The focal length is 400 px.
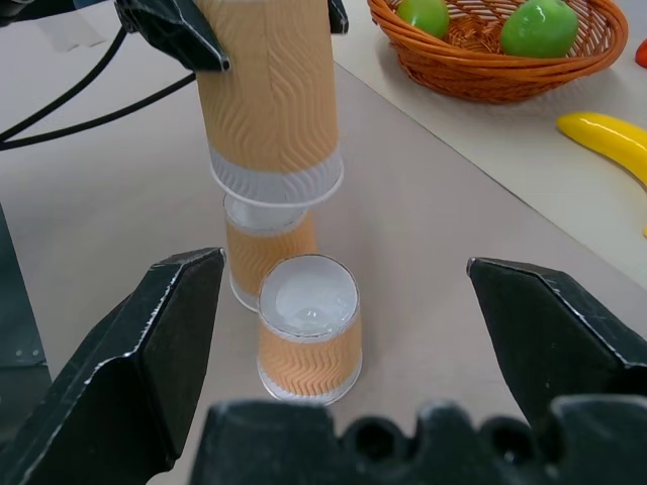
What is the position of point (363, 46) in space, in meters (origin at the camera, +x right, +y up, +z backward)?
(0.058, 0.258, -0.531)

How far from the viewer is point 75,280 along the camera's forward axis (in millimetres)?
302

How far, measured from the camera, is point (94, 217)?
339mm

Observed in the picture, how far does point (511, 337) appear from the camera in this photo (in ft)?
0.275

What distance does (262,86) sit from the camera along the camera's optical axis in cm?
14.3

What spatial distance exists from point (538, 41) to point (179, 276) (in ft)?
1.657

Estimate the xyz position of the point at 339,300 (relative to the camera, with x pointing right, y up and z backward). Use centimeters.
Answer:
(1.0, -3.0, -19.9)

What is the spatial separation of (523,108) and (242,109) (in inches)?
16.15

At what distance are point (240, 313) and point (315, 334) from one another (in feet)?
0.373

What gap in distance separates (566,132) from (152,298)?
47.2 cm

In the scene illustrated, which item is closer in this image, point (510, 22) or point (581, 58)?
point (581, 58)

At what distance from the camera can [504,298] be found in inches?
3.35

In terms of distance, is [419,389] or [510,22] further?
[510,22]

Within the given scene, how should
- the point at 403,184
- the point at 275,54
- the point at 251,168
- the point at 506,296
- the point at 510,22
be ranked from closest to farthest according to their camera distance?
1. the point at 506,296
2. the point at 275,54
3. the point at 251,168
4. the point at 403,184
5. the point at 510,22

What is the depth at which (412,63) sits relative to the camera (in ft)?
1.469

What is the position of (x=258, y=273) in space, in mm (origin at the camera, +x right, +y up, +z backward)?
(-39, -21, -256)

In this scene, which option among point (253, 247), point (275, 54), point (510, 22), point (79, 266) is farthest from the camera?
point (510, 22)

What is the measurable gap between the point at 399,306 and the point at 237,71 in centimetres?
21.1

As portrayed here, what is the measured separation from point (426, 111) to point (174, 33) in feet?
1.178

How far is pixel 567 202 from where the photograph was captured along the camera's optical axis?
1.201 ft

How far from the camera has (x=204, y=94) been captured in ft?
0.523

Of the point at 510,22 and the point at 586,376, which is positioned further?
the point at 510,22

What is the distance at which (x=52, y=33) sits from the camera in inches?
21.28
